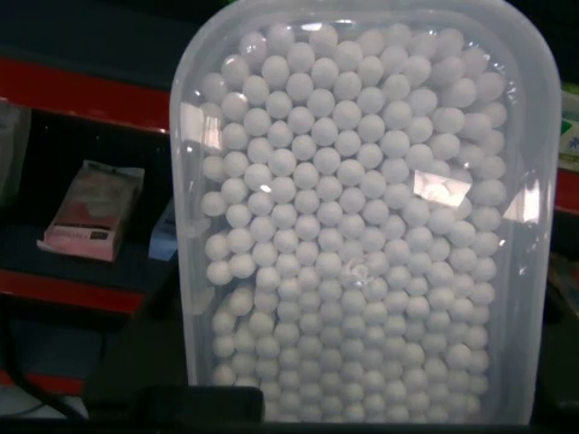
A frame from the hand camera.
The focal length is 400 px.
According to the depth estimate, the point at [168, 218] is 0.713 meters from the camera.
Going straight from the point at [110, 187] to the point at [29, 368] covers 0.479 meters.
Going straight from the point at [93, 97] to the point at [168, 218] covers 0.374 meters.
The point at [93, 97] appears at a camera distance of 0.358 meters.
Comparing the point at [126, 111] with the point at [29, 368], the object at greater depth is the point at [29, 368].
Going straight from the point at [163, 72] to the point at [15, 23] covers 0.149 meters.
